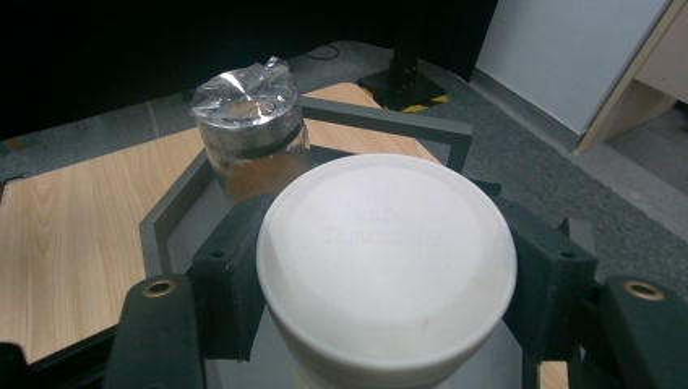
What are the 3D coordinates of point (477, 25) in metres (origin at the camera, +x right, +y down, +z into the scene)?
(0.628, -0.791, 1.620)

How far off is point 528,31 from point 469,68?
343mm

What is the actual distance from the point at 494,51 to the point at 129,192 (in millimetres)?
1699

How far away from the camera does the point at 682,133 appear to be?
5.117 ft

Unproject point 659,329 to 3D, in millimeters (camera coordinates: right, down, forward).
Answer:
(48, 20, 53)

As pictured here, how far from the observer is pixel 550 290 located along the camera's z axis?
70mm

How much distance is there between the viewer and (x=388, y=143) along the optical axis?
554mm

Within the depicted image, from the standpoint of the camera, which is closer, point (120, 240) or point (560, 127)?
point (120, 240)

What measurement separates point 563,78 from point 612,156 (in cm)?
39.7

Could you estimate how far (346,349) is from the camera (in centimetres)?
6.0

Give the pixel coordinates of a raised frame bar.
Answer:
(390, 122)

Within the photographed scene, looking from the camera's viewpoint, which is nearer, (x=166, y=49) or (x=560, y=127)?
(x=166, y=49)

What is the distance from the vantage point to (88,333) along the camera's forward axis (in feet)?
1.164

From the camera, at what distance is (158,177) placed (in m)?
0.498

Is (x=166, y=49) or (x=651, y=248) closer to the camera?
(x=166, y=49)

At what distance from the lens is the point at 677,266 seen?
113.8cm

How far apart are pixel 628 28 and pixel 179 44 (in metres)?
1.357

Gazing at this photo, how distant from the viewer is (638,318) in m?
0.055
